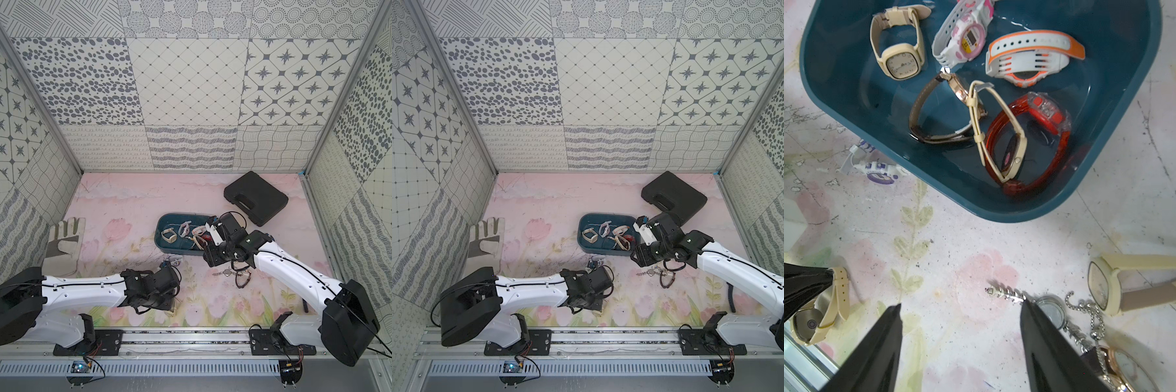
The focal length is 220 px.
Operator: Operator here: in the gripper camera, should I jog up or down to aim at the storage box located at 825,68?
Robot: up
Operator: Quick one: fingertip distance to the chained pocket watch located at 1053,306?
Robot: 127 millimetres
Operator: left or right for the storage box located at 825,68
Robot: left
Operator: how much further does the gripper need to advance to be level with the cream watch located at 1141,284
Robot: 65 millimetres
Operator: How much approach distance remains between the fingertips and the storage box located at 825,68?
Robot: 165 millimetres
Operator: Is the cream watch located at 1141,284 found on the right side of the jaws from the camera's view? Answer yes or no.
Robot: yes
